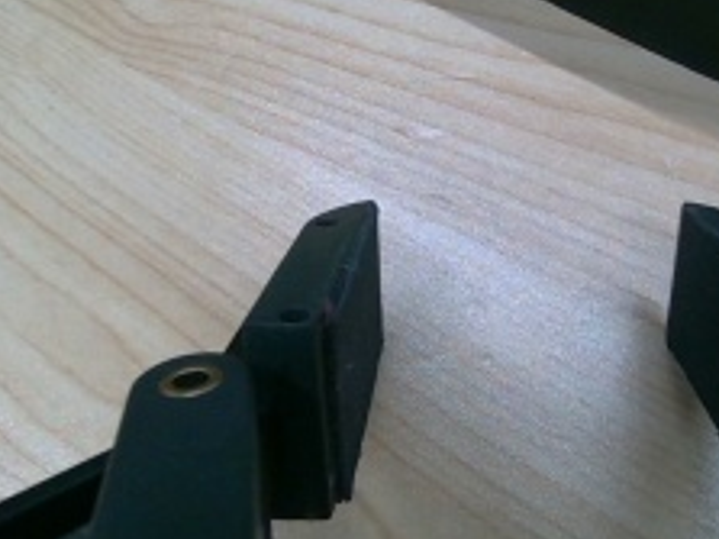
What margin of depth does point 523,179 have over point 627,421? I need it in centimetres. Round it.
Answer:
approximately 2 cm
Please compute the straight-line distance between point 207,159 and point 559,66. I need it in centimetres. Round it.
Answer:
approximately 7 cm
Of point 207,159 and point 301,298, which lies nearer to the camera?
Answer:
point 301,298
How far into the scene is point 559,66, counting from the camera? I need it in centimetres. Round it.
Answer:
approximately 13 cm
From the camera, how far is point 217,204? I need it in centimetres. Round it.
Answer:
approximately 13 cm
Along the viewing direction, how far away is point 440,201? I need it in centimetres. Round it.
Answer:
approximately 12 cm
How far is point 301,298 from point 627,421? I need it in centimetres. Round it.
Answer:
approximately 5 cm
